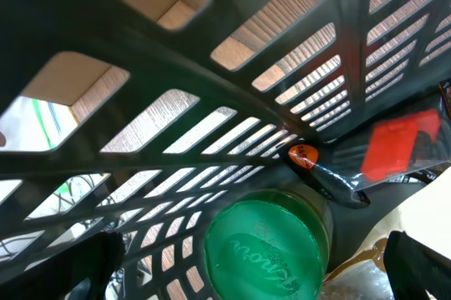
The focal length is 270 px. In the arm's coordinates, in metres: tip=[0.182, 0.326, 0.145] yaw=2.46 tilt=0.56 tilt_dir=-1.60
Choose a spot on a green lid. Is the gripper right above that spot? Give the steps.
Green lid: pixel (267, 252)
Where the gripper would land: (278, 218)
Offset right in the picture ≈ -0.005 m
Offset up in the picture ≈ -0.019 m
Picture right, in the arm's axes = (cos(yaw), sin(yaw)) = (cos(2.46), sin(2.46)) = (-0.777, 0.630)
Picture up, in the arm's axes = (-sin(yaw), cos(yaw)) = (-0.630, -0.777)
Move = offset right × picture right + offset up × picture up = -0.005 × (-0.777, 0.630) + (-0.019) × (-0.630, -0.777) = (0.016, 0.012) m
New position = tip + move = (0.182, 0.326) + (0.016, 0.012) = (0.198, 0.338) m
Length of the move = √(0.016² + 0.012²) = 0.02000 m
Lined up (within 0.02 m)? 0.02000 ≥ 0.02, so no
